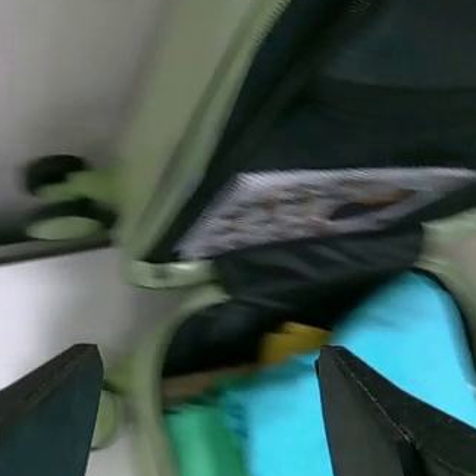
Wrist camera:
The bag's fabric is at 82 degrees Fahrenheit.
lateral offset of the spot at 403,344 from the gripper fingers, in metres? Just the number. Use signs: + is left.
-0.159
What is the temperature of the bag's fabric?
82 degrees Fahrenheit
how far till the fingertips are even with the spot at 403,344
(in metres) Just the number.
0.201
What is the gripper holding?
Nothing
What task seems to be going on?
Packing or unpacking a bag
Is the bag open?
Yes, it's open
